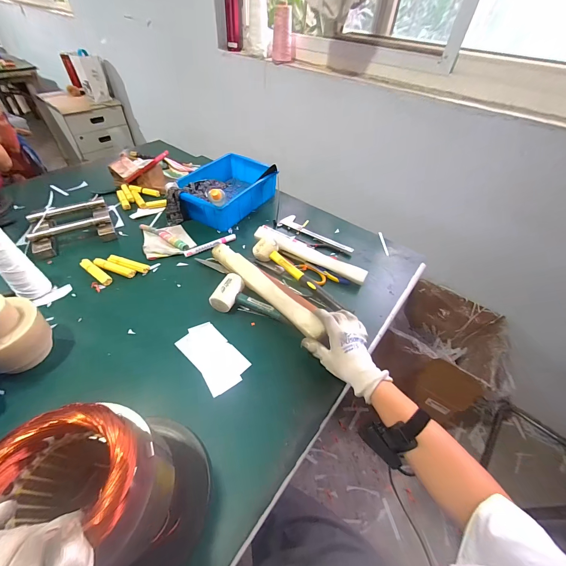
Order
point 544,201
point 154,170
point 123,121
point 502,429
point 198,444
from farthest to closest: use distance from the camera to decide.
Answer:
point 123,121 → point 502,429 → point 544,201 → point 154,170 → point 198,444

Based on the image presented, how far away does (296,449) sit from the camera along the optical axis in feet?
1.348

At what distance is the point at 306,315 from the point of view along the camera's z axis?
0.507 m

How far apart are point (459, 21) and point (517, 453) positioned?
64.32 inches

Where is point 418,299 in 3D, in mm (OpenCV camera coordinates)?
(610, 73, 1225)

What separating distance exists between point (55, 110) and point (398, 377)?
278.9 centimetres

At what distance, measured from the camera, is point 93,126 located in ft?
6.816

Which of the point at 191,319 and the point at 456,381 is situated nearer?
the point at 191,319

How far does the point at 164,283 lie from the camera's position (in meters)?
0.630

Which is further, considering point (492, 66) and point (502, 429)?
point (502, 429)

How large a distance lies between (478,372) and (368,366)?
2.479ft

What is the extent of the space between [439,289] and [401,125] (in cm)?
66.1

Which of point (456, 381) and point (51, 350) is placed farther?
point (456, 381)

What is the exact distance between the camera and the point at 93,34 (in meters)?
1.928

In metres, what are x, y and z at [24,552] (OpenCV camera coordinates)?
(-0.178, 0.185, 0.187)

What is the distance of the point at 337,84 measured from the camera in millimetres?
1046

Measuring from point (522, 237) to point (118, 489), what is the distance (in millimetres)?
1627

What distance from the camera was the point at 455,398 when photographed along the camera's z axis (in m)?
0.941

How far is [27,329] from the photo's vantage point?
43.1cm

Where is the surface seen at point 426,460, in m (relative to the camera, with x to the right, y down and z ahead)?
(0.196, 0.243, 0.372)

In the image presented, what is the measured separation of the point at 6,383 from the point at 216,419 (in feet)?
1.195

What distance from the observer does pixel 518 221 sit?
1195mm

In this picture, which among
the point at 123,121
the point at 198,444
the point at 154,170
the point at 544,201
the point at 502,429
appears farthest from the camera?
the point at 123,121
